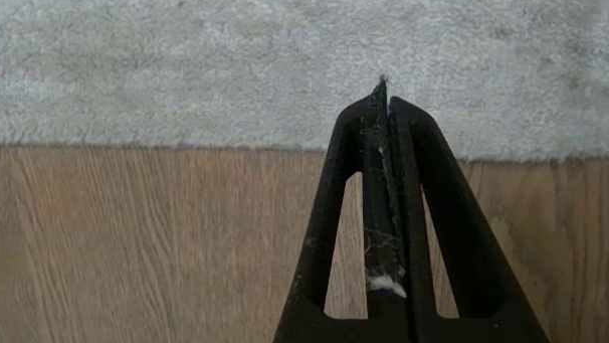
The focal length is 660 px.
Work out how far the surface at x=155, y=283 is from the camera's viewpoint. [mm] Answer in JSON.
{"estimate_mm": 577}
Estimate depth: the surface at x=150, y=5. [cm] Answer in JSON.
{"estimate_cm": 47.3}
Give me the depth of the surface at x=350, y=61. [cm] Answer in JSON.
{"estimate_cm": 48.0}
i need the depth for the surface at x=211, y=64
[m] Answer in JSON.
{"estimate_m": 0.488}
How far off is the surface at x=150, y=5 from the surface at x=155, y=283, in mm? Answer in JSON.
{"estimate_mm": 244}
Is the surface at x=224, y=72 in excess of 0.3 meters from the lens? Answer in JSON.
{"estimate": true}
